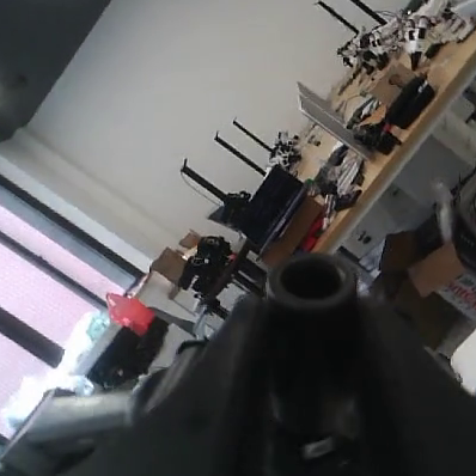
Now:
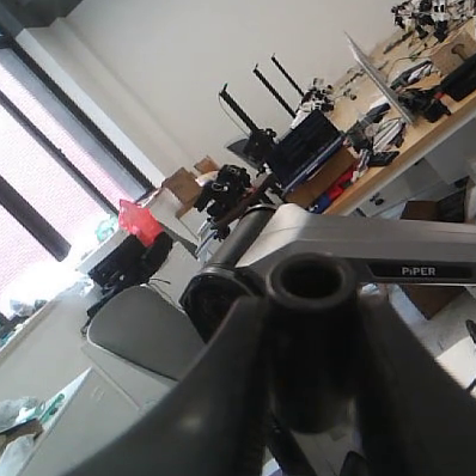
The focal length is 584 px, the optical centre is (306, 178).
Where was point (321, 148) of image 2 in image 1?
[288, 202]
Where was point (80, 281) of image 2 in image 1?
[79, 385]
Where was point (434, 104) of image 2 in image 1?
[384, 137]
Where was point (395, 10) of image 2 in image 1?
[340, 51]
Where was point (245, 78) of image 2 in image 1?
[210, 147]
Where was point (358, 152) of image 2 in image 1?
[324, 198]
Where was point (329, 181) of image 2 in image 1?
[301, 233]
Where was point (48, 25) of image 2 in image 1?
[9, 138]
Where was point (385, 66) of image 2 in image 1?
[341, 107]
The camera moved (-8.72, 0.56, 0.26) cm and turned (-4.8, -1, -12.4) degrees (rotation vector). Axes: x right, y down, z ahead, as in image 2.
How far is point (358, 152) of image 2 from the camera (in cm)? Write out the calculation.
Same point in image 1: (324, 198)
Lens distortion: small
Corrected for the turn = (324, 198) rotated by (4.8, 1, 12.4) degrees = (335, 154)
Shift in x = 335 - 358 = -23 px
Pixels from centre = 335 - 306 = 29 px
Depth = (focal length × move right - pixels from centre × move ahead) / shift = (584 × (-8.72) - 29 × 0.26) / (-23) = (-5092.48 - 7.54) / (-23) = -5100.02 / (-23) = 221.7 cm
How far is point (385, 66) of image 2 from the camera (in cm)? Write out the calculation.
Same point in image 1: (341, 107)
Lens distortion: small
Corrected for the turn = (341, 107) rotated by (4.8, 1, 12.4) degrees = (372, 67)
Shift in x = 372 - 385 = -13 px
Pixels from centre = 372 - 306 = 66 px
Depth = (focal length × move right - pixels from centre × move ahead) / shift = (584 × (-8.72) - 66 × 0.26) / (-13) = (-5092.48 - 17.16) / (-13) = -5109.64 / (-13) = 393.0 cm
